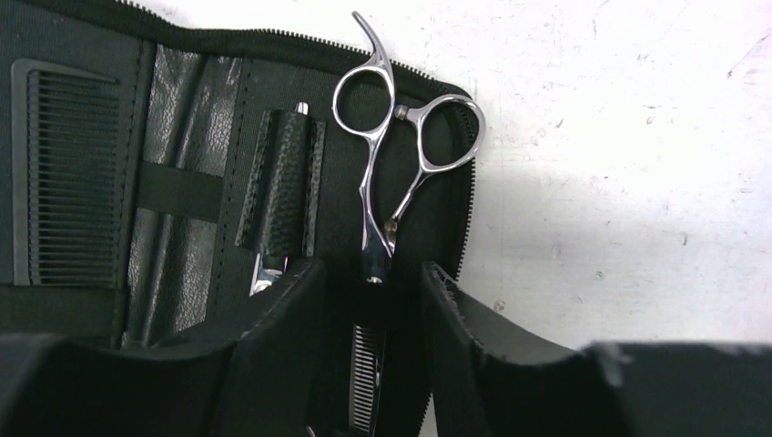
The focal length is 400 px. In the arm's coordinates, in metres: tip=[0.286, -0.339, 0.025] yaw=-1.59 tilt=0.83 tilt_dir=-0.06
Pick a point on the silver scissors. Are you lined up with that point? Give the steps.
Silver scissors: pixel (370, 182)
Spot straight below the gripper: (370, 268)
Gap right in the picture ~ 0.000 m
Gap up in the picture ~ 0.032 m
Picture right, in the arm's axes = (cos(yaw), sin(yaw)) = (cos(-1.59), sin(-1.59)) = (-0.019, -1.000)
Picture up, in the arm's axes = (-sin(yaw), cos(yaw)) = (1.000, -0.019)
Move = gap right * picture right + gap up * picture up = 0.000 * (-0.019, -1.000) + 0.032 * (1.000, -0.019) = (0.032, -0.001) m
Target = tip + move = (0.286, -0.339) + (0.032, -0.001) = (0.318, -0.340) m
Distance to move = sqrt(0.032**2 + (-0.001)**2) = 0.032 m
Lined up (within 0.02 m)? 0.032 >= 0.02, so no
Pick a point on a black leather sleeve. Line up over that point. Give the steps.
Black leather sleeve: pixel (278, 182)
Spot straight below the gripper: (370, 268)
Gap right in the picture ~ -0.035 m
Gap up in the picture ~ 0.032 m
Picture right, in the arm's axes = (cos(yaw), sin(yaw)) = (cos(-1.59), sin(-1.59)) = (-0.019, -1.000)
Picture up, in the arm's axes = (-sin(yaw), cos(yaw)) = (1.000, -0.019)
Move = gap right * picture right + gap up * picture up = -0.035 * (-0.019, -1.000) + 0.032 * (1.000, -0.019) = (0.033, 0.034) m
Target = tip + move = (0.286, -0.339) + (0.033, 0.034) = (0.319, -0.305) m
Distance to move = sqrt(0.033**2 + 0.034**2) = 0.047 m
Lined up before the move (within 0.02 m)? 0.047 >= 0.02, so no
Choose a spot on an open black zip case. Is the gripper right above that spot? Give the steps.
Open black zip case: pixel (182, 109)
Spot straight below the gripper: (370, 268)
Gap right in the picture ~ -0.071 m
Gap up in the picture ~ 0.060 m
Picture right, in the arm's axes = (cos(yaw), sin(yaw)) = (cos(-1.59), sin(-1.59)) = (-0.019, -1.000)
Picture up, in the arm's axes = (-sin(yaw), cos(yaw)) = (1.000, -0.019)
Move = gap right * picture right + gap up * picture up = -0.071 * (-0.019, -1.000) + 0.060 * (1.000, -0.019) = (0.061, 0.070) m
Target = tip + move = (0.286, -0.339) + (0.061, 0.070) = (0.347, -0.269) m
Distance to move = sqrt(0.061**2 + 0.070**2) = 0.093 m
Lined up (within 0.02 m)? 0.093 >= 0.02, so no
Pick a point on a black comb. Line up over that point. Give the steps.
Black comb: pixel (68, 173)
Spot straight below the gripper: (370, 268)
Gap right in the picture ~ -0.108 m
Gap up in the picture ~ 0.035 m
Picture right, in the arm's axes = (cos(yaw), sin(yaw)) = (cos(-1.59), sin(-1.59)) = (-0.019, -1.000)
Picture up, in the arm's axes = (-sin(yaw), cos(yaw)) = (1.000, -0.019)
Move = gap right * picture right + gap up * picture up = -0.108 * (-0.019, -1.000) + 0.035 * (1.000, -0.019) = (0.037, 0.107) m
Target = tip + move = (0.286, -0.339) + (0.037, 0.107) = (0.323, -0.232) m
Distance to move = sqrt(0.037**2 + 0.107**2) = 0.113 m
Lined up before the move (within 0.02 m)? 0.113 >= 0.02, so no
